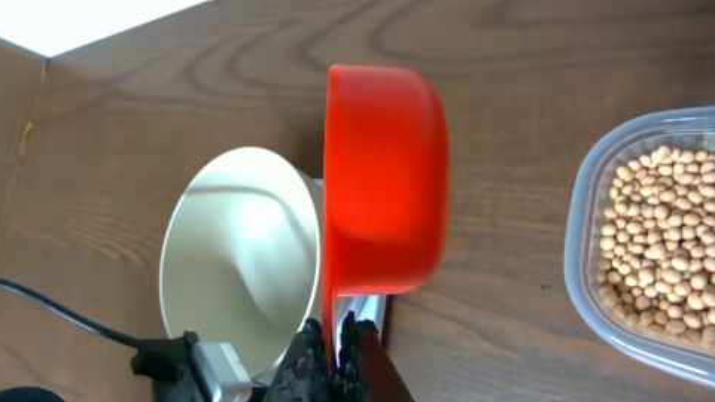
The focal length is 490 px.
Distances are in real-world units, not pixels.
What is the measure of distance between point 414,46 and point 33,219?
74.7cm

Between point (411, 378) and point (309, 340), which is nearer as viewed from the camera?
point (309, 340)

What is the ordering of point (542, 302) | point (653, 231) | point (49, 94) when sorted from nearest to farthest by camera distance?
point (653, 231) → point (542, 302) → point (49, 94)

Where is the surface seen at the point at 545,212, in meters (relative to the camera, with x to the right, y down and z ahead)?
(0.122, 0.007, 0.326)

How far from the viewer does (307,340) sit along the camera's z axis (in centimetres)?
9.1

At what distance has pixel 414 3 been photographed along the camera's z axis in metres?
0.420

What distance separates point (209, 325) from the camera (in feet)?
1.243

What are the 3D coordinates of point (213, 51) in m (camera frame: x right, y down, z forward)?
(-0.178, -0.185, 0.582)

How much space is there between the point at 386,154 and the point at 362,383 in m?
0.042

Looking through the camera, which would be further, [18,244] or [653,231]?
[18,244]

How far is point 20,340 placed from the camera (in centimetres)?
74.1

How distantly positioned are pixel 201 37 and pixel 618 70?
1.582 feet

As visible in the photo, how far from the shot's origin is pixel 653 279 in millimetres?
238

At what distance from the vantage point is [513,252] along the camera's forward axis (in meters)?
0.332

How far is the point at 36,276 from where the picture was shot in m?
0.750

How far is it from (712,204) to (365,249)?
0.217 meters

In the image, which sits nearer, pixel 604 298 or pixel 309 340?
pixel 309 340

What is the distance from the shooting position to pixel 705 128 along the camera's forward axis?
0.749ft

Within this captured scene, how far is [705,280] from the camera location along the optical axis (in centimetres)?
22.6

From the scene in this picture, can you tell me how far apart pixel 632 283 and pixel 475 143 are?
5.98 inches

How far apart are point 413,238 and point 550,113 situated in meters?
0.278

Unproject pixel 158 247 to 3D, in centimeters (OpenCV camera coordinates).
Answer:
(-24.1, 5.7, 56.8)

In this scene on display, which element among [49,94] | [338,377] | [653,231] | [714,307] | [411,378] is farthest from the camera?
[49,94]
